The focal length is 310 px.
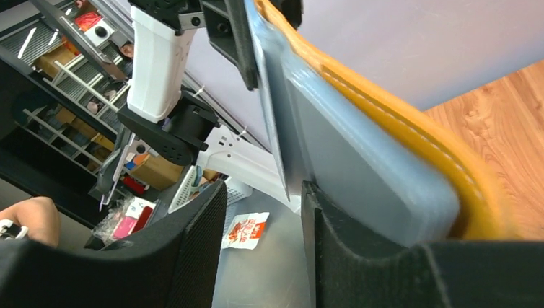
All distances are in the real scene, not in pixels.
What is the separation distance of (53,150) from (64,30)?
13.885 feet

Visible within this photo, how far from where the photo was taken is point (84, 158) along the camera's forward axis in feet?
13.91

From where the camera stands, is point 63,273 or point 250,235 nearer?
point 63,273

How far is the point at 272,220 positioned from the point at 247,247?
0.09 meters

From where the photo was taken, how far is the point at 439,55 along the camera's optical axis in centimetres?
61.2

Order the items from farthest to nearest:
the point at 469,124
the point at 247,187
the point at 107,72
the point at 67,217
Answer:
1. the point at 67,217
2. the point at 247,187
3. the point at 107,72
4. the point at 469,124

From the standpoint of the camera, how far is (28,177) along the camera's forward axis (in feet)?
11.66

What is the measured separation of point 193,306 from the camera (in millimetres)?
86

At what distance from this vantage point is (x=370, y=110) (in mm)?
82

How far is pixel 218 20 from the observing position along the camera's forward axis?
186 millimetres

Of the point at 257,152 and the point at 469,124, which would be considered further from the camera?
the point at 469,124

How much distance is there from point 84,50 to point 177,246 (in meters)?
0.69

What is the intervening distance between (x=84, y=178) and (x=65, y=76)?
134.0 centimetres

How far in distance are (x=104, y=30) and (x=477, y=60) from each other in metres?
0.79

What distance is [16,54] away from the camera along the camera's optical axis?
3.74 metres

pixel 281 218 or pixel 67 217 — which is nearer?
pixel 281 218

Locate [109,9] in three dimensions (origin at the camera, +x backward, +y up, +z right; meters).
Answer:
(-0.670, 0.315, -0.355)

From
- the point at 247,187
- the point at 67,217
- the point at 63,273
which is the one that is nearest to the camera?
the point at 63,273

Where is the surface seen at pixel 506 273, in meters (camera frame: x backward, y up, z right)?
(-0.032, -0.012, 0.024)

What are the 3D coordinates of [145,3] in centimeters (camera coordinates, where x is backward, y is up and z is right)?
(-29.0, 14.3, -12.0)

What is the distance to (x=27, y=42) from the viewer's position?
377.8cm

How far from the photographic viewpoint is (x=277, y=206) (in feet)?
2.67

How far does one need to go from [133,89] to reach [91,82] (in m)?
4.25
